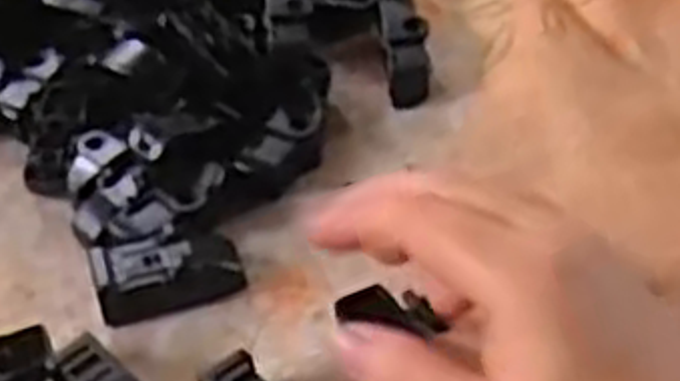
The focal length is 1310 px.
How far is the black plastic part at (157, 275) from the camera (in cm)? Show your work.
Edges: (95, 293), (241, 259)
True span ≈ 5.0 cm
Span in pixels = sqrt((241 - 95)^2 + (293 - 259)^2) = 150 px
Depth = focal length * true span / span in pixels = 1310 * 5.0 / 150 = 43.7 cm
